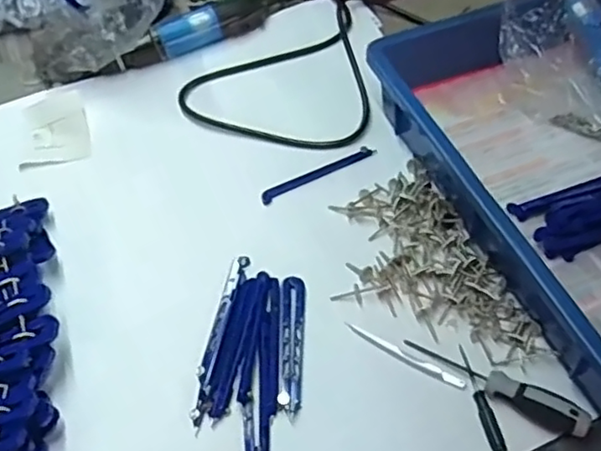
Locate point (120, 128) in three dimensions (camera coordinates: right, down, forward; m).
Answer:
(-0.195, -0.104, 0.694)

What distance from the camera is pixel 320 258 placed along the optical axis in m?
0.564

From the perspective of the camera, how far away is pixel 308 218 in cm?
59.7

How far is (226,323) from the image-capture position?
52.3cm

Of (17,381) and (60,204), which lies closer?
(17,381)

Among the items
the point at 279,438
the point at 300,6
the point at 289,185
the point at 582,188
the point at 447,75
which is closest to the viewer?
the point at 279,438

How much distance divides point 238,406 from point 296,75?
0.404 m

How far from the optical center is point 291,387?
0.490 m

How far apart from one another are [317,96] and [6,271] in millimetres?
363

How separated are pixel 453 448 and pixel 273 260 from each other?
224mm

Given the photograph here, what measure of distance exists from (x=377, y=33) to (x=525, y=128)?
228 millimetres

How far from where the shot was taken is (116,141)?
68.6 centimetres

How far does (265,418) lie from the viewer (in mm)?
473

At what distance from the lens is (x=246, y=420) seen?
47.2cm

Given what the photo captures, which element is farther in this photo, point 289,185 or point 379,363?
point 289,185

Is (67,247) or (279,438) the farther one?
(67,247)

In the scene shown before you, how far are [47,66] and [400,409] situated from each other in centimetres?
54.2

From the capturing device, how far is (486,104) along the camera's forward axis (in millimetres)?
666

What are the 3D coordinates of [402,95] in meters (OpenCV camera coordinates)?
(0.097, -0.122, 0.588)

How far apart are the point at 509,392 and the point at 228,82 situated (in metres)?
0.464

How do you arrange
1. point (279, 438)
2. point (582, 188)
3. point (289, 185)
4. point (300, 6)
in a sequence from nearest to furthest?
1. point (279, 438)
2. point (582, 188)
3. point (289, 185)
4. point (300, 6)

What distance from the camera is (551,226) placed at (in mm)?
547

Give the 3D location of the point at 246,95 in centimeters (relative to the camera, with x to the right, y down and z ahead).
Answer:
(-6.0, -14.6, 71.9)
